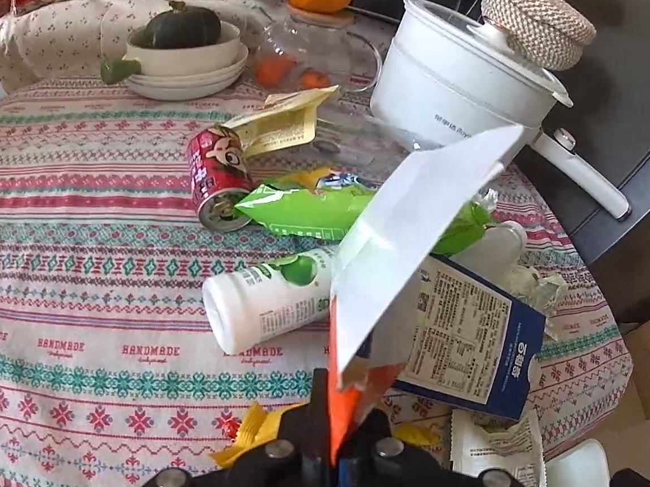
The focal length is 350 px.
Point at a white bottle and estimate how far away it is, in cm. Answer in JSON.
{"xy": [264, 299], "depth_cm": 19.8}
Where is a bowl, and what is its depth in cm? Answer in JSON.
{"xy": [185, 52], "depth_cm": 28.3}
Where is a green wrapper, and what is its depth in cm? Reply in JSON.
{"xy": [303, 209], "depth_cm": 22.0}
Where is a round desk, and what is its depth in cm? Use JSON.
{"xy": [38, 333], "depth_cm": 17.6}
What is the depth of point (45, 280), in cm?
19.5
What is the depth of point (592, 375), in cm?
30.2
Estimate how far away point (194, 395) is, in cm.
19.9
